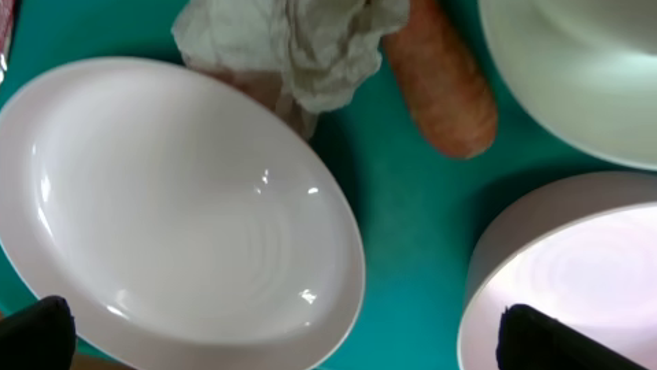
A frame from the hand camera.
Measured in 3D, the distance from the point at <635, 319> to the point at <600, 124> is 12.6 cm.
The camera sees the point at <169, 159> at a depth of 19.8 cm.
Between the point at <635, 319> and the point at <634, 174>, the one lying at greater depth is the point at <635, 319>.
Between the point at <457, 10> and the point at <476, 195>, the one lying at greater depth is the point at <476, 195>.
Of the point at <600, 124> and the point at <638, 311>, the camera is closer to the point at <600, 124>.
